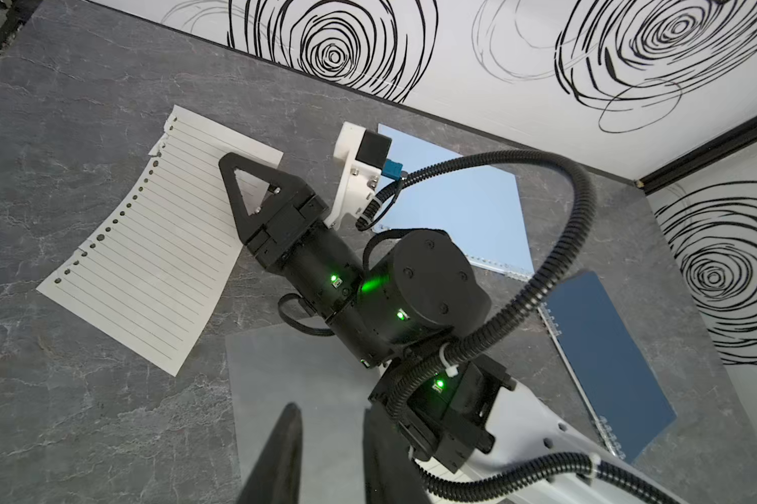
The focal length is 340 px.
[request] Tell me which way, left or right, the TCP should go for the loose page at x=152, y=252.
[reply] Left
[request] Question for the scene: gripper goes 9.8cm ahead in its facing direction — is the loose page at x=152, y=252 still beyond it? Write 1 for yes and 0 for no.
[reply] 1
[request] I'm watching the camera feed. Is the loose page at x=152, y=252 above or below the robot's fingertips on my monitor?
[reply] Above
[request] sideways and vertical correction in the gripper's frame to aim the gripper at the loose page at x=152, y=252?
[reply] 18.2cm to the left / 9.0cm down
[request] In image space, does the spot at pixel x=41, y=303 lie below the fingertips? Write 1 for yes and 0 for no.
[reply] 0
